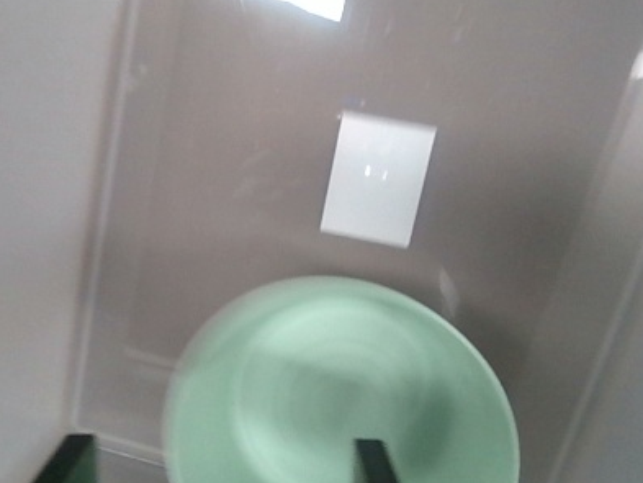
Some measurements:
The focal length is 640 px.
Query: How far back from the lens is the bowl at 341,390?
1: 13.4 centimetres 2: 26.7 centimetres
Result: 2
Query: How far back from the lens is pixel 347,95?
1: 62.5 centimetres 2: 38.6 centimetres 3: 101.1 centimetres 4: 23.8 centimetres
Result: 4
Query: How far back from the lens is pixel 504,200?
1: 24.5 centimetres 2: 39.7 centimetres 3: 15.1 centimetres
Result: 1
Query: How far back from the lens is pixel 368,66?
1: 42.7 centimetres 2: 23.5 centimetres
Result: 2
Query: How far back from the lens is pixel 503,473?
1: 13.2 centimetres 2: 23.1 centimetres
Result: 2
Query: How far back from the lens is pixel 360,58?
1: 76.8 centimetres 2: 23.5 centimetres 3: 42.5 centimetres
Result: 2
